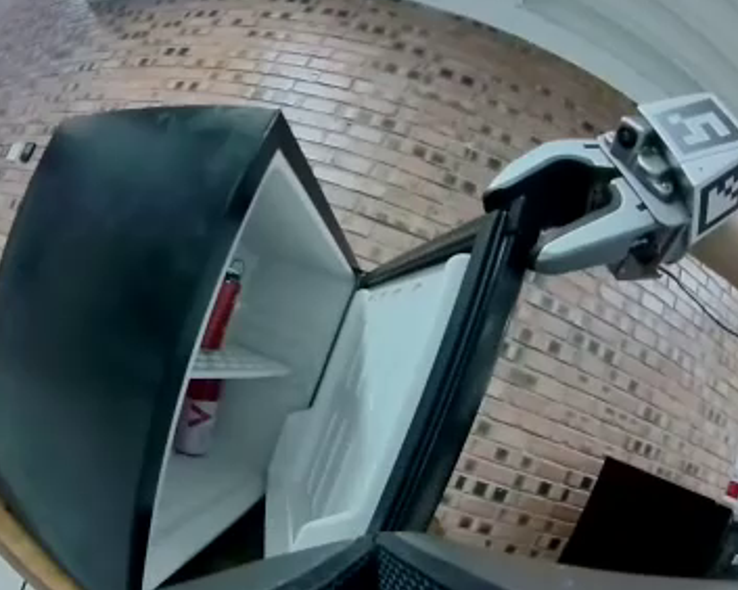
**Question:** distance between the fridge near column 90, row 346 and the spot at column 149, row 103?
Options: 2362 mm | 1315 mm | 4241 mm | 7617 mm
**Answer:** 1315 mm

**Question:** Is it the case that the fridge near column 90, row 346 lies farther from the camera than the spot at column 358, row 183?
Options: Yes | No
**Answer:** No

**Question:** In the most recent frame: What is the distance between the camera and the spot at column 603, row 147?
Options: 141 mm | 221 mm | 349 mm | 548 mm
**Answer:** 221 mm

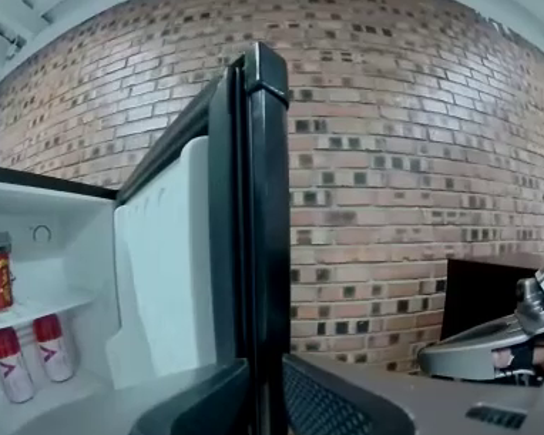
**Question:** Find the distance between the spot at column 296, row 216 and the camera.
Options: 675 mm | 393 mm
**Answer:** 675 mm

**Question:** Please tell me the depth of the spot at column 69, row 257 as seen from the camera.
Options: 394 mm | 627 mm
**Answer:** 394 mm

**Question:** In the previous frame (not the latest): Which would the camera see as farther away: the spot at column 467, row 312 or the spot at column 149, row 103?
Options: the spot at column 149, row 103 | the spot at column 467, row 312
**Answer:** the spot at column 149, row 103

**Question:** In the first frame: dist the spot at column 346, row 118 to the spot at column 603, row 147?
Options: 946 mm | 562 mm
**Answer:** 946 mm

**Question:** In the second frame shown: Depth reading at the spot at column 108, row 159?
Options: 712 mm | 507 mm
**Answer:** 712 mm

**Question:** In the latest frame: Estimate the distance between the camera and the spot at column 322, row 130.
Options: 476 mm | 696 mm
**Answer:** 696 mm

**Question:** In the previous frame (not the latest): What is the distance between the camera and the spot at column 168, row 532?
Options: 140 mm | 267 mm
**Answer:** 267 mm

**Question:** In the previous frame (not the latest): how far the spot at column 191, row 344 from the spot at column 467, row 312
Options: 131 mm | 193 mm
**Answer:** 193 mm

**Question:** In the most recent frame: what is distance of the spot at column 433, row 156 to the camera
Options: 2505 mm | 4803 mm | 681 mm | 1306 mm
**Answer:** 681 mm

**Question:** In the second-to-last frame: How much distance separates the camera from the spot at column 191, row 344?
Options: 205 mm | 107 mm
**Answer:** 205 mm

